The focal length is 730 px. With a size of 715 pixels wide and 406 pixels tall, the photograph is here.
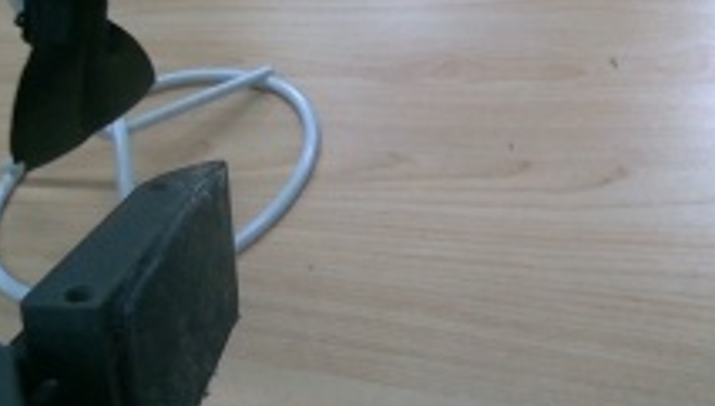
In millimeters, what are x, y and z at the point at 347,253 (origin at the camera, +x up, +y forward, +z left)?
(-16, 245, 3)

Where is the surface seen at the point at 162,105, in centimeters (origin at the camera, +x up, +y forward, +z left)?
(4.4, 33.9, 8.7)

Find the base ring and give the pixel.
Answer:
[273,162]

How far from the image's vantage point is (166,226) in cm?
8.4

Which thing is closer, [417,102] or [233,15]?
[417,102]

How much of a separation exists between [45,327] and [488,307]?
0.530ft

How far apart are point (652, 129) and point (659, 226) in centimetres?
4.7

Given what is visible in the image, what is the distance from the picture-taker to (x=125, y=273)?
0.074 m

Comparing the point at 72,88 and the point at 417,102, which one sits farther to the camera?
the point at 417,102

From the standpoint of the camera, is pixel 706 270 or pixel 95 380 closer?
pixel 95 380

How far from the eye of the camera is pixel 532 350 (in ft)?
0.659

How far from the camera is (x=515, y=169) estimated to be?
25.4 centimetres

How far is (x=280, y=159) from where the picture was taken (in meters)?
0.289

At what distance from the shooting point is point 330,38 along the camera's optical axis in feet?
1.143

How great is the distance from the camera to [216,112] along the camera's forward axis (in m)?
0.325

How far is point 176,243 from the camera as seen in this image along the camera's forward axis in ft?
0.273
